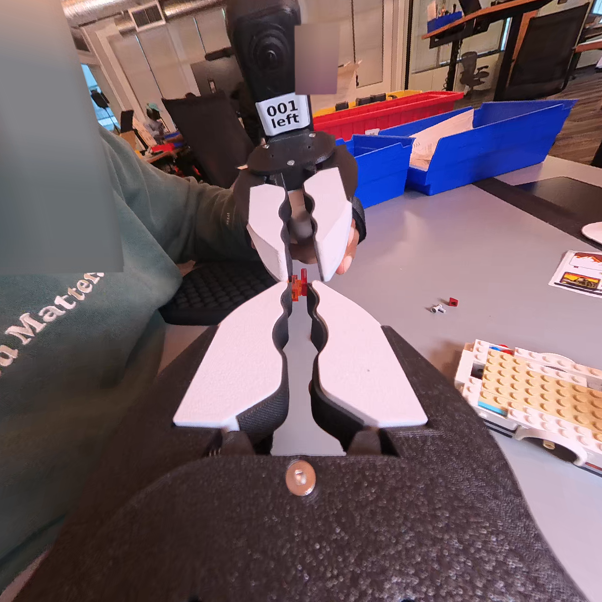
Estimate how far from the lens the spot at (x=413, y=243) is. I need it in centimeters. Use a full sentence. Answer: In this image, the depth of the spot at (x=413, y=243) is roughly 38.5 cm.
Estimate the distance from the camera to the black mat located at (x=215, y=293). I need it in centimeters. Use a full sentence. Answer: Seen from the camera, the black mat located at (x=215, y=293) lies at a depth of 34.7 cm.
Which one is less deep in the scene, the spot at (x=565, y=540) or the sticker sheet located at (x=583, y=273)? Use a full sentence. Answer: When the spot at (x=565, y=540) and the sticker sheet located at (x=583, y=273) are compared by distance to the camera, the closer is the spot at (x=565, y=540).
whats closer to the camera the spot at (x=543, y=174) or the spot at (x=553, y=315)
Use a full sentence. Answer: Of the two, the spot at (x=543, y=174) and the spot at (x=553, y=315), the one nearest the camera is the spot at (x=553, y=315).
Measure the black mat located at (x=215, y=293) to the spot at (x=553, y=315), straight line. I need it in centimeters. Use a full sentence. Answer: From the black mat located at (x=215, y=293) to the spot at (x=553, y=315) it is 37.5 cm.
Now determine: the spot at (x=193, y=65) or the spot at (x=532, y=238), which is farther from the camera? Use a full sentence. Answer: Of the spot at (x=193, y=65) and the spot at (x=532, y=238), the one farther from the camera is the spot at (x=193, y=65).
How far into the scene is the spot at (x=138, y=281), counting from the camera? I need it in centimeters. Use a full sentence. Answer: In this image, the depth of the spot at (x=138, y=281) is roughly 27.1 cm.
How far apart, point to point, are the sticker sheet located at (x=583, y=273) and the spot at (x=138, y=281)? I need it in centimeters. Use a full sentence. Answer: The actual distance between the sticker sheet located at (x=583, y=273) and the spot at (x=138, y=281) is close to 48.0 cm.
